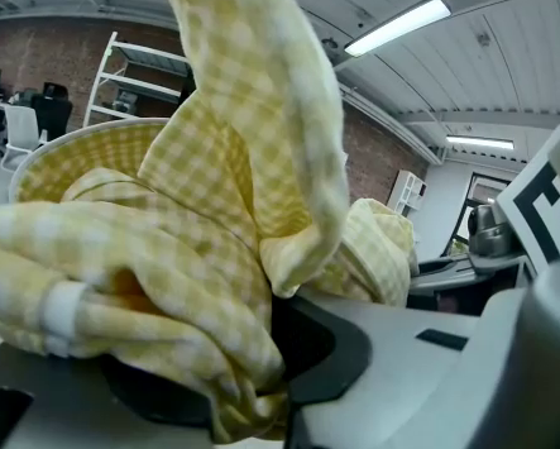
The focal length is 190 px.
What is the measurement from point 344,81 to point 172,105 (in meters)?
3.02

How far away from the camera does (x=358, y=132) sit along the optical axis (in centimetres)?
341.5

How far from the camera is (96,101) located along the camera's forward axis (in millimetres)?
1564

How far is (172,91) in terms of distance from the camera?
159.5cm

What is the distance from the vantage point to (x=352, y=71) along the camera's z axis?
8.355 feet

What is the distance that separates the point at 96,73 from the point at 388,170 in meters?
5.88

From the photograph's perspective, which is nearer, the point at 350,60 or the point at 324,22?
the point at 324,22

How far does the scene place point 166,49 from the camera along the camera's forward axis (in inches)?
67.97

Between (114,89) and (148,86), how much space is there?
0.95 meters

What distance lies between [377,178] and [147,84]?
4.47 m

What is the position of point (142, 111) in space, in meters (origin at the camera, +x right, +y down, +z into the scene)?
(-1.944, -1.598, 1.953)

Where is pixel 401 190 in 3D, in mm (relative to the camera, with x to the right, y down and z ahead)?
(2791, -673, 4154)

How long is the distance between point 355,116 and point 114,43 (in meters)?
4.05

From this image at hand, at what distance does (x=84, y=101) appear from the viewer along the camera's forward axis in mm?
1499

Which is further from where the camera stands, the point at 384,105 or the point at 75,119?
the point at 384,105

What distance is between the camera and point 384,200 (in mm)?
4340

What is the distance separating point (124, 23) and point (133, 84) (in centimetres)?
154.2

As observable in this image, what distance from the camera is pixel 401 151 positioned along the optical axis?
4.06m

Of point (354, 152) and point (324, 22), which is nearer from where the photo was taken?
point (324, 22)

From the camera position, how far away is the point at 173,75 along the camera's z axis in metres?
1.93

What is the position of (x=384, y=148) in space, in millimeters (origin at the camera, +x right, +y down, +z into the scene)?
(2330, -1526, 3828)
